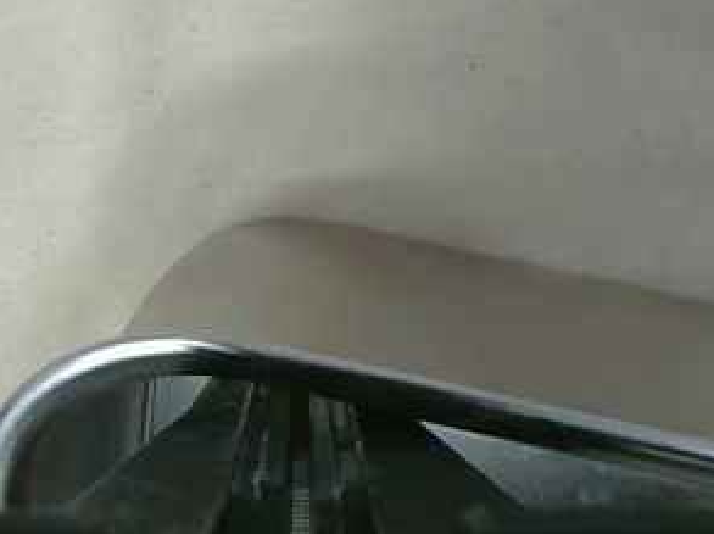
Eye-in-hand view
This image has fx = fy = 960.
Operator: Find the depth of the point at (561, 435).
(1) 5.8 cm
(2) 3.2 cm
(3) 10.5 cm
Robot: (3)
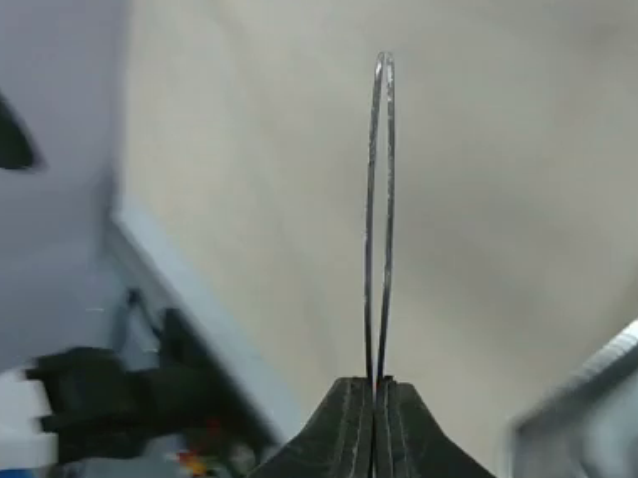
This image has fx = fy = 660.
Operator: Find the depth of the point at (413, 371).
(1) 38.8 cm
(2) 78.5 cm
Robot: (1)
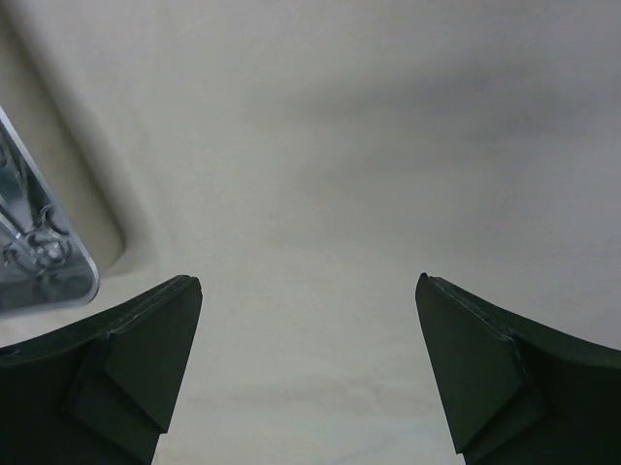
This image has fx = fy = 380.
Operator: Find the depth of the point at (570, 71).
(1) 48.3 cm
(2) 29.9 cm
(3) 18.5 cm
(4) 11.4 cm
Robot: (3)
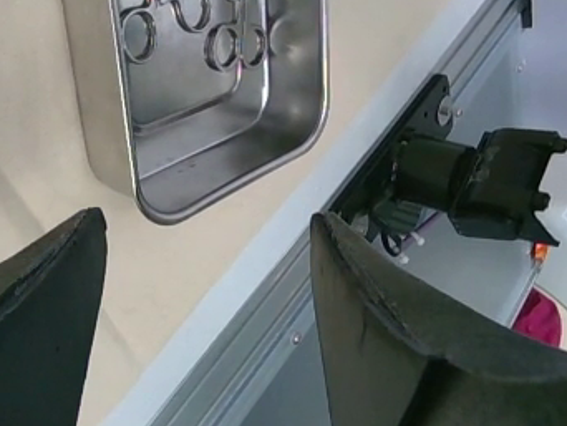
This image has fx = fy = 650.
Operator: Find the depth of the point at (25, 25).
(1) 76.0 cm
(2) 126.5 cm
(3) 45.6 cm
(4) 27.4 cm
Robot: (4)
